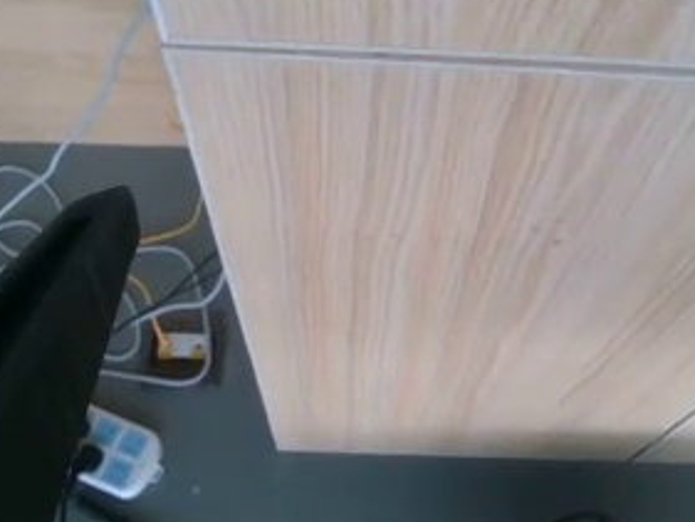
Of the point at 535,38 and the point at 63,30, the camera is closer to the point at 535,38.
In camera coordinates, the point at 686,100 has a depth of 38.3 centimeters.
The range from the camera to the point at 310,458 is 101.4 centimeters.
The nearer to the camera, of the point at 184,332 and the point at 461,23, is the point at 461,23.
In this image, the depth of the point at 649,449 is roughly 93.8 centimeters.
